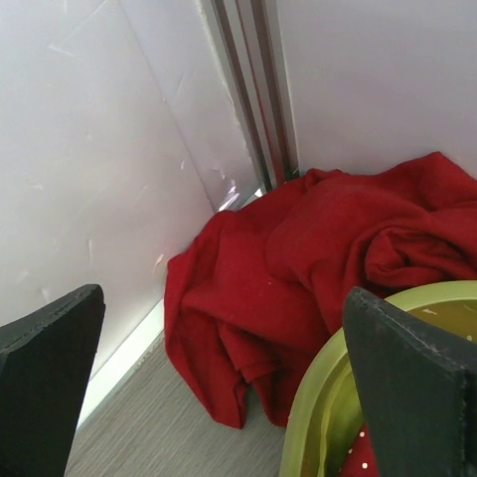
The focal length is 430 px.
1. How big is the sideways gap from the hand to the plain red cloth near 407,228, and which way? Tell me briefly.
Roughly 9.9 cm right.
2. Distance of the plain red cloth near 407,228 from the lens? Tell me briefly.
22.8 cm.
